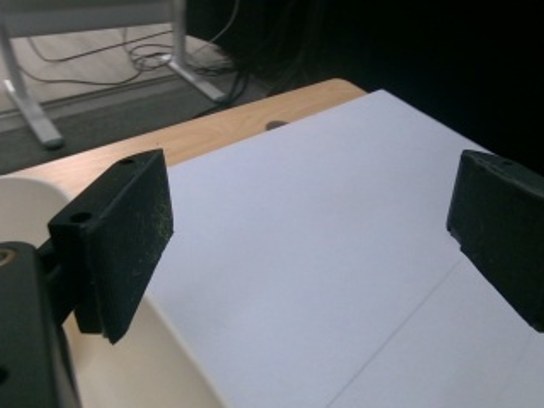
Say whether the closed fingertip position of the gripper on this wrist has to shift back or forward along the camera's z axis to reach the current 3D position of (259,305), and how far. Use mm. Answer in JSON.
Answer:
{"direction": "forward", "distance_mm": 215}

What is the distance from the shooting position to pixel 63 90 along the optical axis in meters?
1.760

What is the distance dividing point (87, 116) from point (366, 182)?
1.537 m

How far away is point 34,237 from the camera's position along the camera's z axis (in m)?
0.214

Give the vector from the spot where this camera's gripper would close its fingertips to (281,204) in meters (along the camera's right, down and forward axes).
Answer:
(0.002, 0.005, 0.314)

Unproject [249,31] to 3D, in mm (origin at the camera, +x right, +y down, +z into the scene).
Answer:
(-117, -887, 1895)

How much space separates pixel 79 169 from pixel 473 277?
0.467 m

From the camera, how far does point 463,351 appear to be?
322 mm

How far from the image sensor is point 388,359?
1.001 feet

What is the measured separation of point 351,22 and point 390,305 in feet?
4.869

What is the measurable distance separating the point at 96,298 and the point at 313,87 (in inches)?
27.25

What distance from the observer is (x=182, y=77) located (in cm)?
203.1

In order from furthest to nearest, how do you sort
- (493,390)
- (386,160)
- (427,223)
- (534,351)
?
(386,160)
(427,223)
(534,351)
(493,390)

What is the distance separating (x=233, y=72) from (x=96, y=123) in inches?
35.16

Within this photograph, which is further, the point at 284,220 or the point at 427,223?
the point at 427,223

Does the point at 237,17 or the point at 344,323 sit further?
the point at 237,17

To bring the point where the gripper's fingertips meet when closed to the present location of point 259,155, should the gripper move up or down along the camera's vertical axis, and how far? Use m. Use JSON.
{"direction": "up", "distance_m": 0.059}

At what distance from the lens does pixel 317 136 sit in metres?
0.541

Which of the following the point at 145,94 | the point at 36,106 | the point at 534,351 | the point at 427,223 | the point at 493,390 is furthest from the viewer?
the point at 145,94

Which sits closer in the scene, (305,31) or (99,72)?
(305,31)

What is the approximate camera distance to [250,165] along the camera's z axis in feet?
1.525

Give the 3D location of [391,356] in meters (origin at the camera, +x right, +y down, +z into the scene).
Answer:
(0.102, 0.129, 0.308)

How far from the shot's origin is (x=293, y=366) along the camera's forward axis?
0.945ft

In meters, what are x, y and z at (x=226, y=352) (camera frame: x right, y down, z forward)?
(-0.035, 0.115, 0.287)

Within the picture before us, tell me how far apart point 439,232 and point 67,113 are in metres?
1.688

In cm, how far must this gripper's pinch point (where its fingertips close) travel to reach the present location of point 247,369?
21.8

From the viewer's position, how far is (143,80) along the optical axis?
77.26 inches
